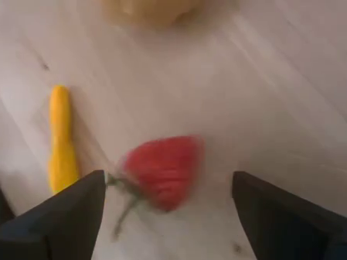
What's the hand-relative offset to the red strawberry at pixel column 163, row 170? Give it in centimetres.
0.5 cm left / 0.3 cm up / 0.3 cm forward.

